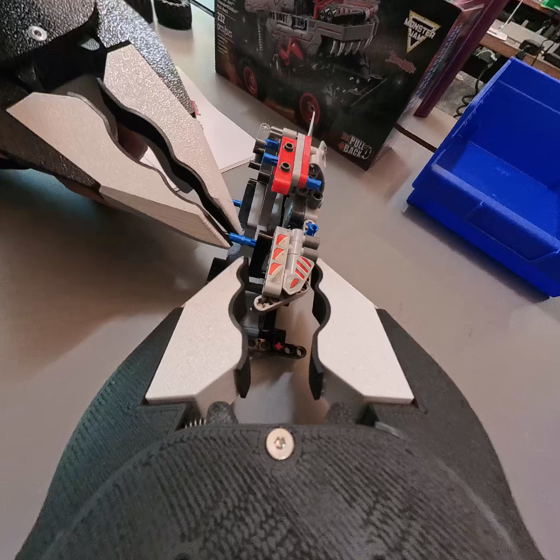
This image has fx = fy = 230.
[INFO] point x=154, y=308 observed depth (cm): 16.0
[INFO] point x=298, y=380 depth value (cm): 15.8
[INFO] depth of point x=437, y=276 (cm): 23.5
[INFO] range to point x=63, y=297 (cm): 15.1
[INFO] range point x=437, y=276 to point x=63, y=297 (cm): 30.9
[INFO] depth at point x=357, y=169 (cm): 29.7
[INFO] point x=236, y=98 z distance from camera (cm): 31.6
